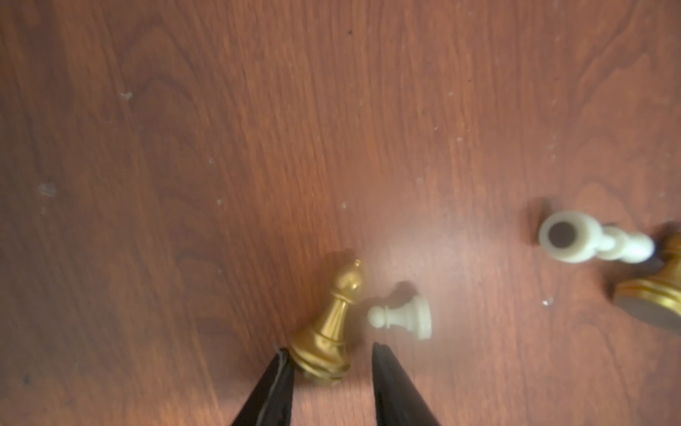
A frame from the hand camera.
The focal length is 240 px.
Please say whether the white pawn at pixel [403, 317] lies to the right of the robot's hand. (yes/no)
Answer: Yes.
my fingertips and the gold bishop at pixel [332, 324]: how far apart? Tell me briefly.
Answer: Something like 1.0 centimeters.
What's the camera's distance to the white pawn at pixel [403, 317]? Answer in a sentence.
Answer: Its depth is about 10.2 centimeters.
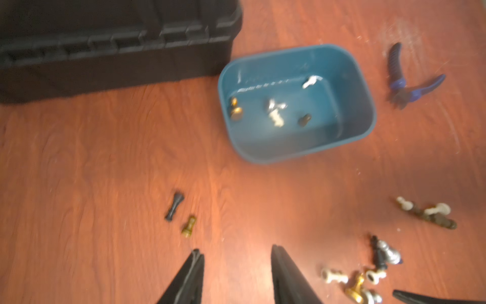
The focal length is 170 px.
Please say whether the black toolbox at pixel [105, 66] lies to the right of the robot's hand. (yes/no)
Answer: No.
my fingertips and the storage box at pixel [263, 151]: how far apart? Tell me briefly.
Answer: Something like 22.5 centimeters.
What's the camera's distance to the black toolbox at pixel [105, 66]? Answer in a sentence.
Answer: Its depth is about 25.1 centimeters.
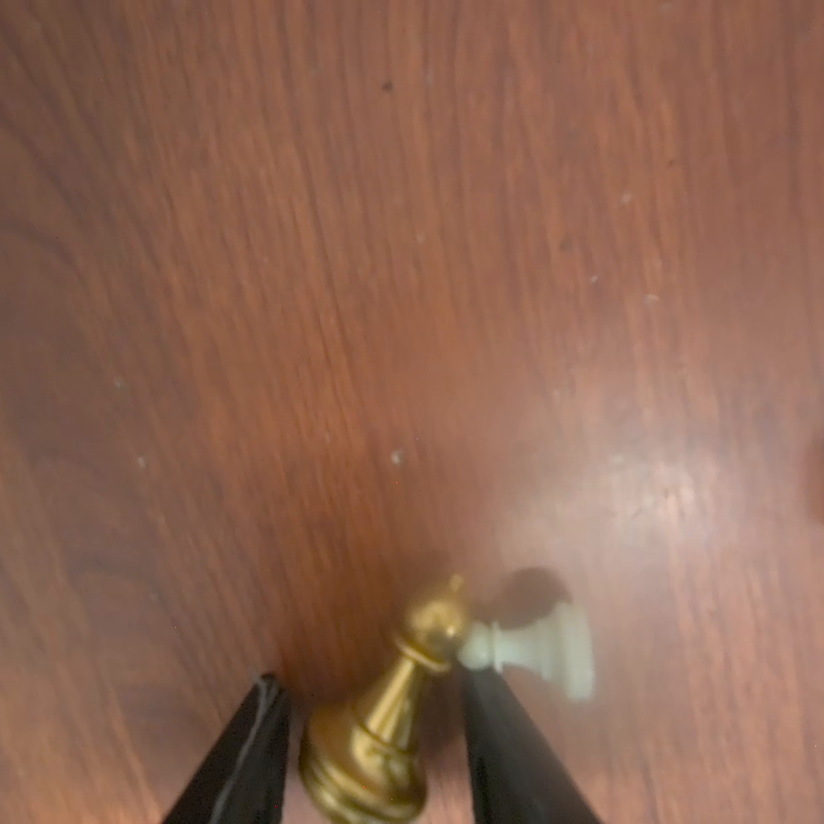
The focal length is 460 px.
Please say whether the pawn lies to the right of the robot's hand. (yes/no)
Answer: Yes.
my fingertips and the bishop: how far apart? Tell me briefly.
Answer: Something like 0.8 centimeters.
What's the camera's distance to the pawn? Answer in a sentence.
Answer: Its depth is about 10.1 centimeters.
